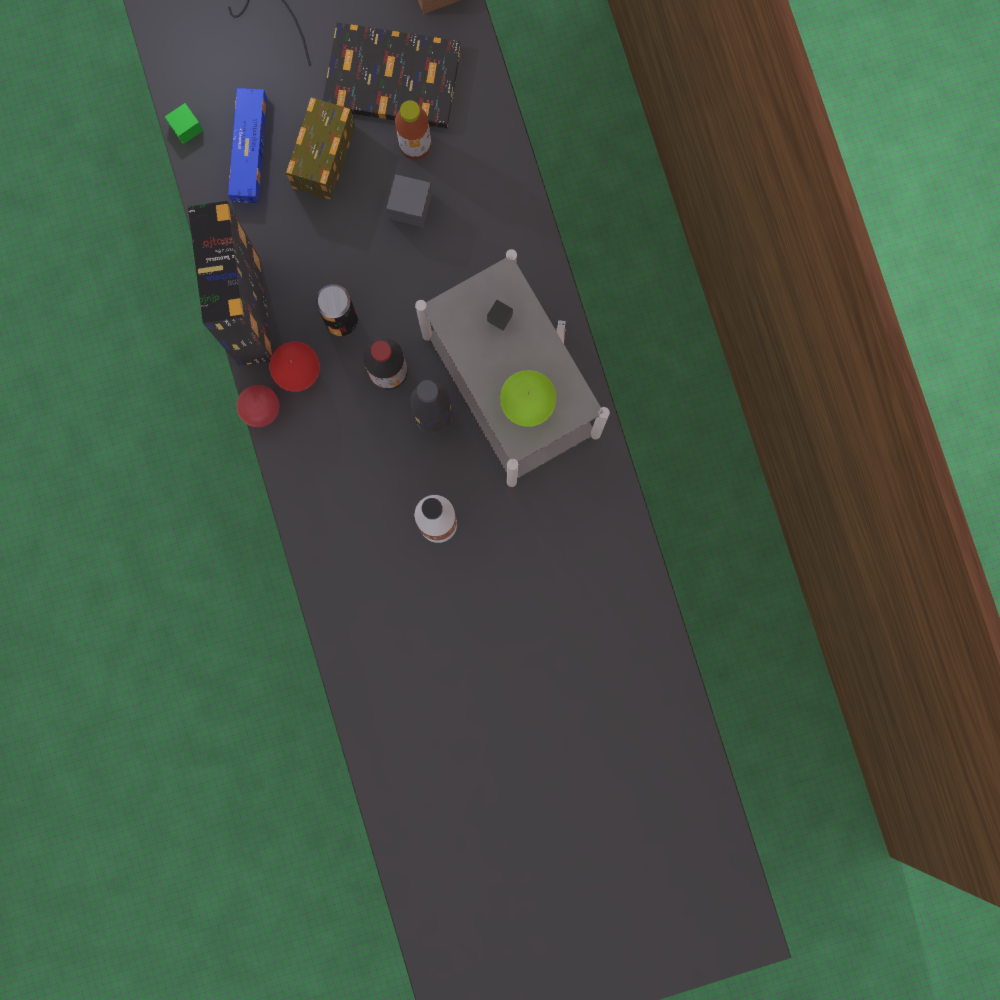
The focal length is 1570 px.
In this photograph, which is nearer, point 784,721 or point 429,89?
point 429,89

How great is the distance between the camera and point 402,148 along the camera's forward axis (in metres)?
2.523

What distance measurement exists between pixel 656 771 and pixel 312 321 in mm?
900

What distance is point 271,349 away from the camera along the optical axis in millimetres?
2507

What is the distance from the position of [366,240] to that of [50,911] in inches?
57.67

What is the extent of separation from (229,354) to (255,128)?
38.5 centimetres

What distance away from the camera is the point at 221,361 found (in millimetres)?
3150

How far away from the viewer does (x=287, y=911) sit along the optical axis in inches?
119.20

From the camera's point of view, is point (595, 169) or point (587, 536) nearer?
point (587, 536)

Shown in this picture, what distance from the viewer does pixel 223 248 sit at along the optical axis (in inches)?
87.53

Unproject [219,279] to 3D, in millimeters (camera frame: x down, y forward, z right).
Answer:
(-312, 2218, -397)

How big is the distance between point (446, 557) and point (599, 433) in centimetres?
31.1

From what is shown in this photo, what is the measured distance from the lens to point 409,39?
2552mm

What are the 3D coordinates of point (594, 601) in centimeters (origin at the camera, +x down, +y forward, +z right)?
(16.0, 247.1, 14.9)

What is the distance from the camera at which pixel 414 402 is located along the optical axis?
7.702ft

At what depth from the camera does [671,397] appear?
3.141m

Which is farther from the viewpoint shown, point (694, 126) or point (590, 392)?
point (694, 126)

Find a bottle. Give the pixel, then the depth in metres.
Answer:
(385,363), 2.377 metres
